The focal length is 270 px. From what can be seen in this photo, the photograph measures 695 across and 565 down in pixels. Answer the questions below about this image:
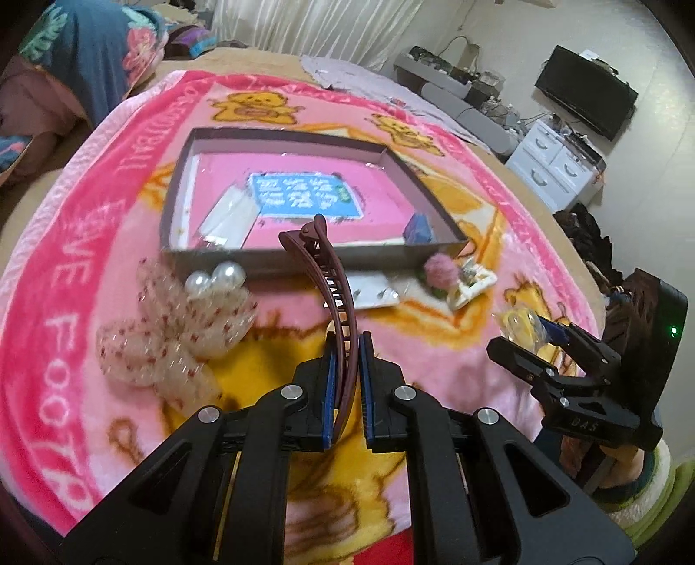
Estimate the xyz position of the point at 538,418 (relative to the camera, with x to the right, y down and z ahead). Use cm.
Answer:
(22.3, 16.4, 22.0)

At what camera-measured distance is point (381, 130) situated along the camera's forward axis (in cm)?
55.9

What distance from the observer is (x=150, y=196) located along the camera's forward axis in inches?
8.70

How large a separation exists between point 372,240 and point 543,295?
0.325 m

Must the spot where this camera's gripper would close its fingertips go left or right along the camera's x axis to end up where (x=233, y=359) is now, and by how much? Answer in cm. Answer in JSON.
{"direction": "left", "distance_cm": 7.3}

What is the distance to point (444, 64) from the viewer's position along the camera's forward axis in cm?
209.9

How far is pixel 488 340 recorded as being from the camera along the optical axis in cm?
24.5

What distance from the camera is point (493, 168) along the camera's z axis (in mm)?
753

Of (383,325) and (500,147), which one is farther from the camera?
(500,147)

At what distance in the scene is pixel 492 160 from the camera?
2.775 feet

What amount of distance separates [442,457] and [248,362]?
0.463 feet

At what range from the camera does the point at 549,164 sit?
1195mm

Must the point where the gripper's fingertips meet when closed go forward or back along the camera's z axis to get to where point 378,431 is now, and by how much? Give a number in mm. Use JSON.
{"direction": "back", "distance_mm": 66}

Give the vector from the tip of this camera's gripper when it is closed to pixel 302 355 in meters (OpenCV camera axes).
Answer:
(-0.031, 0.019, 0.048)

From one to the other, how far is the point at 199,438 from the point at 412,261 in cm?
24.1

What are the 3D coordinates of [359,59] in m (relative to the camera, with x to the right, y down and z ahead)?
(0.128, -2.243, 2.085)

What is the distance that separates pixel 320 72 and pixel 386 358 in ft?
3.607

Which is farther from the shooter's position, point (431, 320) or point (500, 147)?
point (500, 147)

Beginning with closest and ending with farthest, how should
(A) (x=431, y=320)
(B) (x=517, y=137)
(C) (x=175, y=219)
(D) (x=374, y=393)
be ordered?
(D) (x=374, y=393)
(C) (x=175, y=219)
(A) (x=431, y=320)
(B) (x=517, y=137)

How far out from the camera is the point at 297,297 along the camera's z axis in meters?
0.208

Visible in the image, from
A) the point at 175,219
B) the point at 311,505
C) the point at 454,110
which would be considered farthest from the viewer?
the point at 454,110

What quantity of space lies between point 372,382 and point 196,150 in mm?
349

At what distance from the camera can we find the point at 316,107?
52.7cm

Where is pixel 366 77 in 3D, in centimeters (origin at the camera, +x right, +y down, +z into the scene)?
(10.6, -107.3, 114.7)

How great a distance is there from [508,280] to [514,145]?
166.0 centimetres

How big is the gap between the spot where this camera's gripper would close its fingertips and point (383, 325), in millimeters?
89

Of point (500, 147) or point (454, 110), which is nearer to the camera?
point (500, 147)
